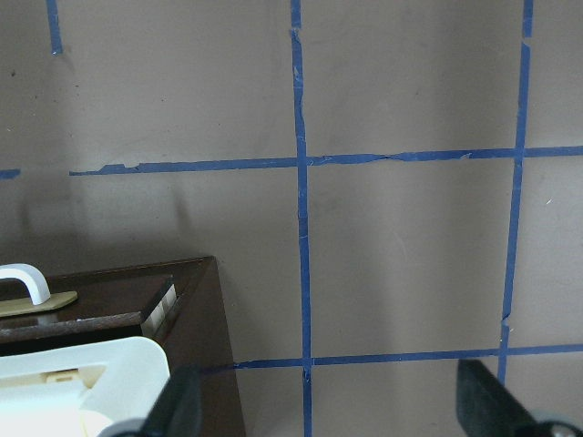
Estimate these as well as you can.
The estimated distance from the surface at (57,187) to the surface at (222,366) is 263 mm.
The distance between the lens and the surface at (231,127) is 450 mm.
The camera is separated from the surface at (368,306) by 496 mm.
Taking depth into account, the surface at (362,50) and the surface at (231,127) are 157 mm apart.
